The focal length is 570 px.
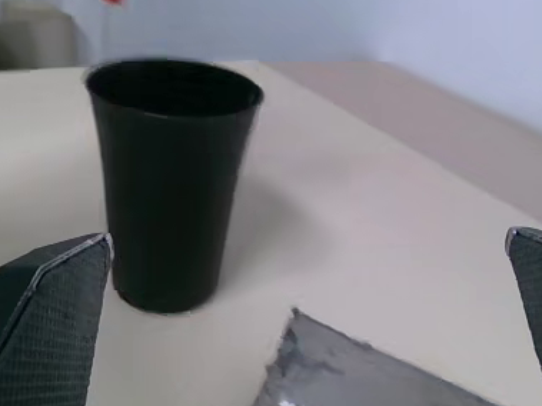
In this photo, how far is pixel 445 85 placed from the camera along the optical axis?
0.726 m

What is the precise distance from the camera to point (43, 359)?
0.070m

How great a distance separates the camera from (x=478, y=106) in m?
0.701

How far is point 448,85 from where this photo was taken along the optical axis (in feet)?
2.372

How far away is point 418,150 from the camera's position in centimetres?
55.2

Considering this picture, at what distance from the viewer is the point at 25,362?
6.5 centimetres

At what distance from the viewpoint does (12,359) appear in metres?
0.062

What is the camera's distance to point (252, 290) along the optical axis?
12.54 inches

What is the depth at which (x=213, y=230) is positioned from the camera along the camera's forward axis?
0.286m
